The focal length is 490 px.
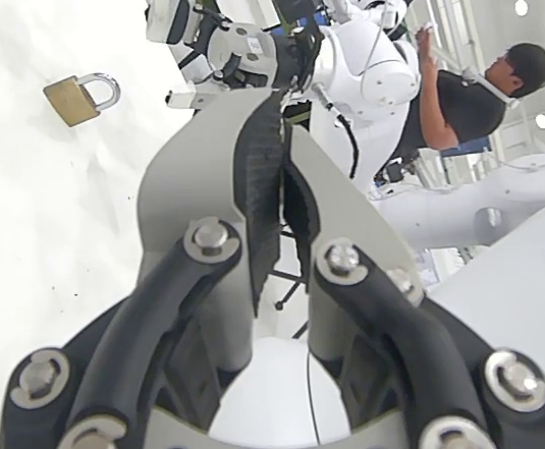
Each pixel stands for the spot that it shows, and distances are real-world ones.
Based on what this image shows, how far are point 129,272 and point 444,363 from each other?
0.462 m

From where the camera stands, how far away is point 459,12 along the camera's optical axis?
5.324 m

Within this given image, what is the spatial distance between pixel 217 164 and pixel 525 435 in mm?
69

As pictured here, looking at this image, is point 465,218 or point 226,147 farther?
point 465,218

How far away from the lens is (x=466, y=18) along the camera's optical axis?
5.284 metres

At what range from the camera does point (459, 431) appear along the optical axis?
6.6 cm

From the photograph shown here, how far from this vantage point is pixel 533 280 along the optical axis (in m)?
0.441

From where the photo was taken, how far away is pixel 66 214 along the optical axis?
42.9cm

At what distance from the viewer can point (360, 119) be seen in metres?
0.517

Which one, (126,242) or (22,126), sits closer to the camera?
(22,126)

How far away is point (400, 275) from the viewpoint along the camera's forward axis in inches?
3.51

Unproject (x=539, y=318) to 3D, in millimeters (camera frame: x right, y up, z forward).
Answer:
(223, -79, 413)

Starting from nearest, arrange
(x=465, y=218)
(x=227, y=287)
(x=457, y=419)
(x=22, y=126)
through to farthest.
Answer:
1. (x=457, y=419)
2. (x=227, y=287)
3. (x=22, y=126)
4. (x=465, y=218)

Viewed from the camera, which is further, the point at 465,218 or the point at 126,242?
the point at 465,218

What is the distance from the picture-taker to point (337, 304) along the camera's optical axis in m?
0.087

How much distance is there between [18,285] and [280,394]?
253 mm

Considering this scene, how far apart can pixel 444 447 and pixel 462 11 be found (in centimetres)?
619.4

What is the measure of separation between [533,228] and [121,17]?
58.1 cm

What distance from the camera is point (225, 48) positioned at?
0.427 metres

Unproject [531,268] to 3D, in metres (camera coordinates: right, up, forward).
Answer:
(0.239, -0.041, 0.451)

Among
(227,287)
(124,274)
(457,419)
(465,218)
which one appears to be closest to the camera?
(457,419)

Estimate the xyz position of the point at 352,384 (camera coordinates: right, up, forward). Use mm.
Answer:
(15, -29, 94)

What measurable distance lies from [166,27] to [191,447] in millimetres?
404
